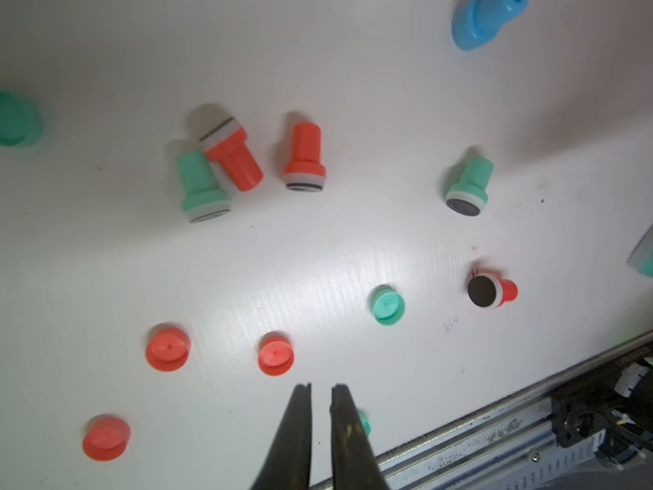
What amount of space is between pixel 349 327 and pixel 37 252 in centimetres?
20.4

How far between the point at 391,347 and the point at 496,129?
0.178 meters

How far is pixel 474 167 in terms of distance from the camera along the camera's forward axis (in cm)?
19.5

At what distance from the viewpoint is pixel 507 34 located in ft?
0.624

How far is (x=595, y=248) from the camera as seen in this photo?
0.836ft

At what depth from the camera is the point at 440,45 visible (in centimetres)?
18.2

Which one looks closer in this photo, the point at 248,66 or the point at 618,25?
the point at 248,66

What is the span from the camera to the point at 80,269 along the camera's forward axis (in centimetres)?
16.4

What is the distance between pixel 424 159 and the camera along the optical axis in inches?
7.77

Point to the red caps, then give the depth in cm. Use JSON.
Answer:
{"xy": [275, 355], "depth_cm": 20.3}

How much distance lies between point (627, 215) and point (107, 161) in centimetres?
41.4

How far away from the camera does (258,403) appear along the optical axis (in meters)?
0.213

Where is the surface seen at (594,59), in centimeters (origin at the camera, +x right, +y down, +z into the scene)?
(20.2, -13.1, 20.9)

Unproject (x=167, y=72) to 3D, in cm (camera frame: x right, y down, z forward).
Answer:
(-8.9, -9.0, 15.2)

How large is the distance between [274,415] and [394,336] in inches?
4.49

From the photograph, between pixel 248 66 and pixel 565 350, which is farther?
pixel 565 350

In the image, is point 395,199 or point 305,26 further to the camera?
point 395,199

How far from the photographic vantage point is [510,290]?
22.0 centimetres
